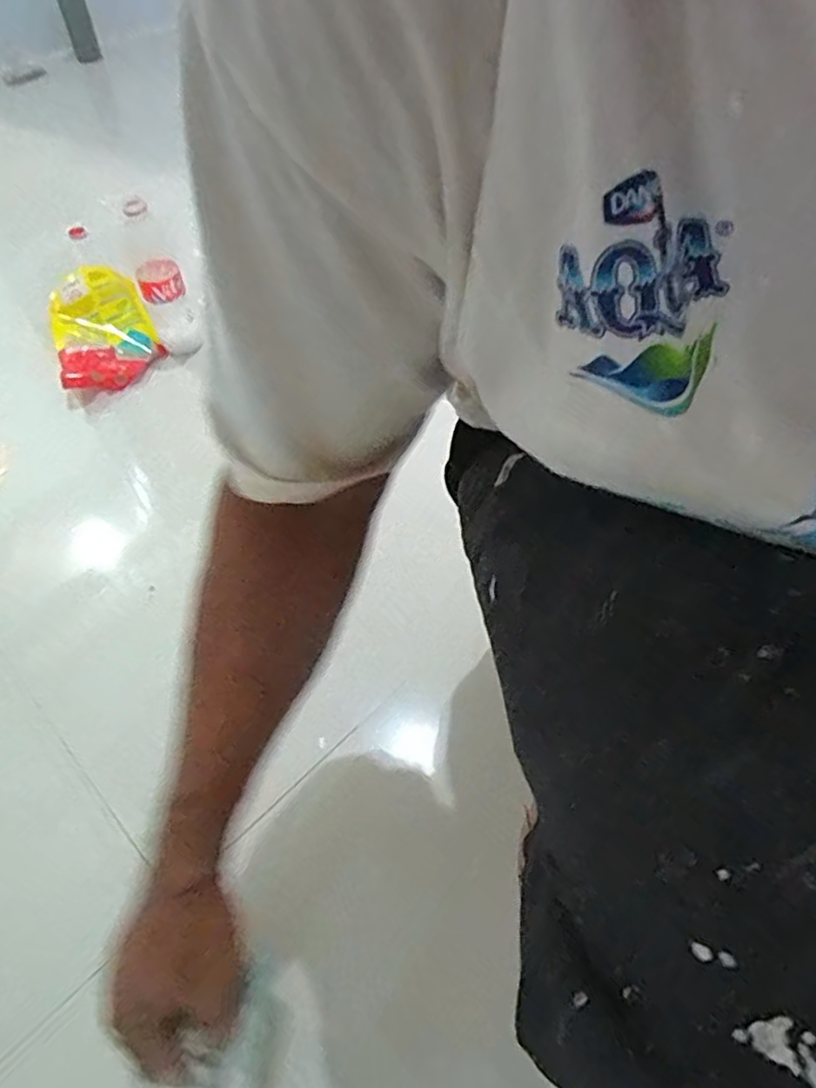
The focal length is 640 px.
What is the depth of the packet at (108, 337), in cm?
99.1
